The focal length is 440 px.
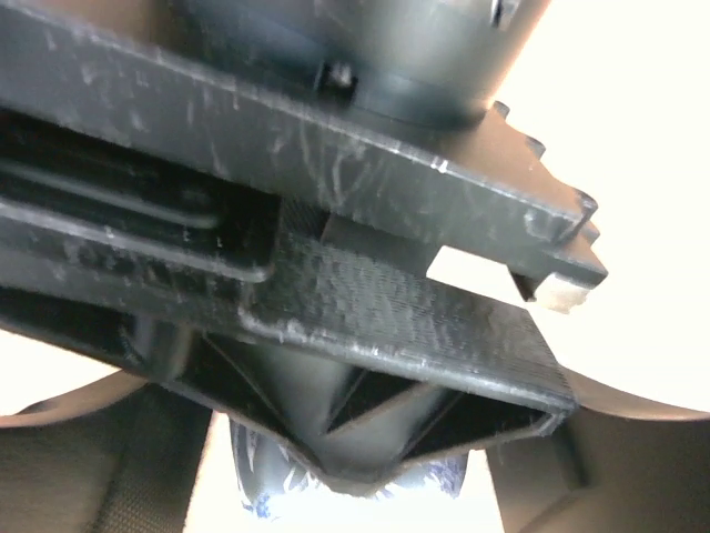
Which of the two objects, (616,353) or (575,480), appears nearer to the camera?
(575,480)

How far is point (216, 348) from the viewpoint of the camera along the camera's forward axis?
0.078m

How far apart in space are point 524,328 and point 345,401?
3.9 centimetres

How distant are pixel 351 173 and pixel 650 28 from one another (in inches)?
6.36

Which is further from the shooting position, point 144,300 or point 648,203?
point 648,203

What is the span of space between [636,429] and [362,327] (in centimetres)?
3.8

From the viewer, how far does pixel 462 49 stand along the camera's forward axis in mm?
50

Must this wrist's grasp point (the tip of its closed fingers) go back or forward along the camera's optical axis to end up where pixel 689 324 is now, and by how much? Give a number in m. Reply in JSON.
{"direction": "forward", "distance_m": 0.037}

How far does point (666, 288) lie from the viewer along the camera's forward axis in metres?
0.179

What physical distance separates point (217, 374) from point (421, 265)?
40mm

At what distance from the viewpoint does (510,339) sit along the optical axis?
7.2 cm

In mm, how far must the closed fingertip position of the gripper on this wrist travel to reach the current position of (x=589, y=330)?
104

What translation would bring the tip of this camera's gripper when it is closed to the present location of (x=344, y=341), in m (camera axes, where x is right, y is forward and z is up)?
(0.002, -0.093, 0.009)

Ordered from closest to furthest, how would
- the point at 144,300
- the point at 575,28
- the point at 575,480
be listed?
the point at 144,300
the point at 575,480
the point at 575,28

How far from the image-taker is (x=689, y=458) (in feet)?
0.168

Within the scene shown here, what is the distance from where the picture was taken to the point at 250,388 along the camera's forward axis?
83 mm

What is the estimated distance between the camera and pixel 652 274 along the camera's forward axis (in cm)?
17.6

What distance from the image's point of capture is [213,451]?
0.432 ft

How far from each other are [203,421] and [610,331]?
0.161 metres

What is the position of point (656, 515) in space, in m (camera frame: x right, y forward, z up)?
(0.040, 0.057, -0.033)

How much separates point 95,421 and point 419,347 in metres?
0.051

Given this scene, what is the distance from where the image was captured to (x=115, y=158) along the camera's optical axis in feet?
0.170

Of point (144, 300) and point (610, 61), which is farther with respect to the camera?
point (610, 61)

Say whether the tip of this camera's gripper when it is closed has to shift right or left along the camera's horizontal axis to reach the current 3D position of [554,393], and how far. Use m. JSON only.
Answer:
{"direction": "right", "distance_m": 0.034}

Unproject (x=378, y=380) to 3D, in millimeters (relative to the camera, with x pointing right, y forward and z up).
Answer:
(4, 84, -22)

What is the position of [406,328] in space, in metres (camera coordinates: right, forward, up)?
(0.007, 0.063, -0.009)

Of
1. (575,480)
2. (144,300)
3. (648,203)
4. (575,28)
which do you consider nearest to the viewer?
(144,300)
